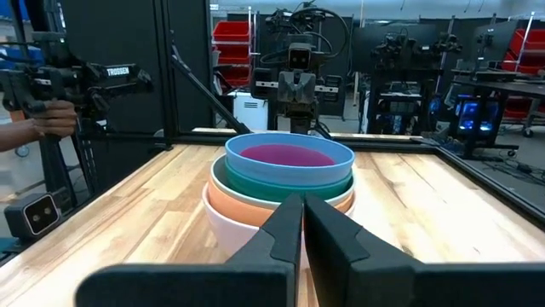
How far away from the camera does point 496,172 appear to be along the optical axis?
111.99 inches

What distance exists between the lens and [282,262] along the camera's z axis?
0.188 feet

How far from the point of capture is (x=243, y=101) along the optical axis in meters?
2.141

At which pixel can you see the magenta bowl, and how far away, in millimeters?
(288, 153), 383 millimeters

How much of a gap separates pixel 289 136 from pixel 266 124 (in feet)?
5.892

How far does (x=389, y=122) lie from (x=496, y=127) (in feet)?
5.352

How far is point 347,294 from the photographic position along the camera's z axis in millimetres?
61

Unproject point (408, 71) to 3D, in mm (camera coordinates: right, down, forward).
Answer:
(1126, -707, 2305)

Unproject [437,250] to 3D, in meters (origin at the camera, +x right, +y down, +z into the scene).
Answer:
(0.220, 0.128, 0.370)

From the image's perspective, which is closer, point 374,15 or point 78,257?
point 78,257

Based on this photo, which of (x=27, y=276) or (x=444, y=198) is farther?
(x=444, y=198)

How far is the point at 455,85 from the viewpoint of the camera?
11.571ft

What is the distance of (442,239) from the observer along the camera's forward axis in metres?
0.394

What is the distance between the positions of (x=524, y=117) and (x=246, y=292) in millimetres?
5333

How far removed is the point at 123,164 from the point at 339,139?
2.104 feet

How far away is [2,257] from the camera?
342mm

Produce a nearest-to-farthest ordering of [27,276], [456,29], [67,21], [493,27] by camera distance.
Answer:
[27,276] < [67,21] < [493,27] < [456,29]

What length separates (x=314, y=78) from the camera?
1.756 feet
